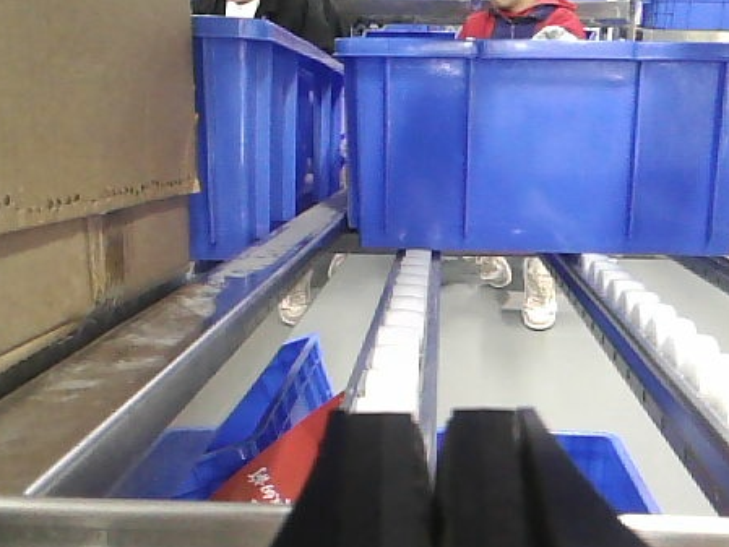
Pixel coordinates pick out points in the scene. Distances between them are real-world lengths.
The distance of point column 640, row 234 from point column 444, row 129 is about 0.185 m.
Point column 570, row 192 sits 0.642 m from the camera.
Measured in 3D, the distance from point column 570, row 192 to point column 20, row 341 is 0.445 m.
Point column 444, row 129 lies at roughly 0.644 m from the camera.
